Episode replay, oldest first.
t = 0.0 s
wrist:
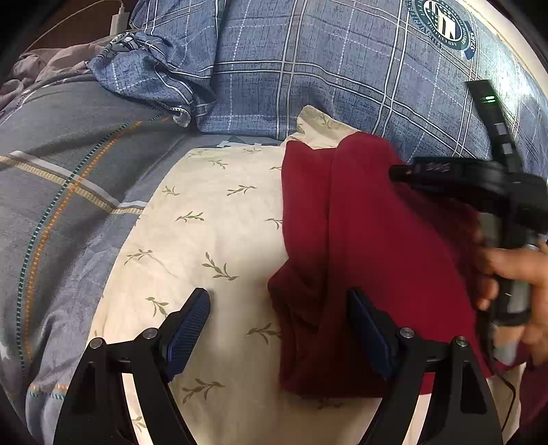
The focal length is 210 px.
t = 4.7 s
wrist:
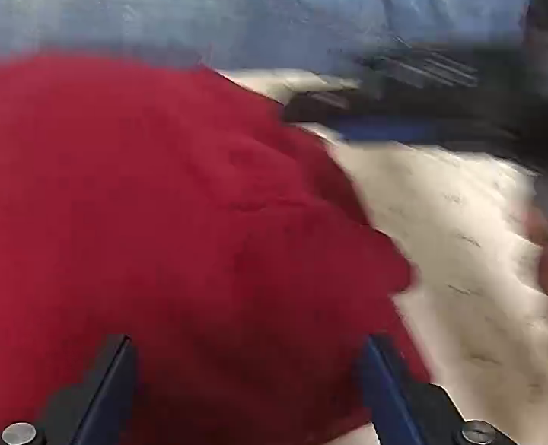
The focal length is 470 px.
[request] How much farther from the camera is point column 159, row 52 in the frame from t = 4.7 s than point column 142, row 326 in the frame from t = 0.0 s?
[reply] 25.9 cm
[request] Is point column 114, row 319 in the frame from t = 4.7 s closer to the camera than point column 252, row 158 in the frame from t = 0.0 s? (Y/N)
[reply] Y
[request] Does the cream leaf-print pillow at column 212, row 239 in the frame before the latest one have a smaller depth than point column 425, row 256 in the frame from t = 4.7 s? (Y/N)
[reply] Y
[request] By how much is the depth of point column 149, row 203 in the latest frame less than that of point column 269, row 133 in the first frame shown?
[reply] 8.8 cm
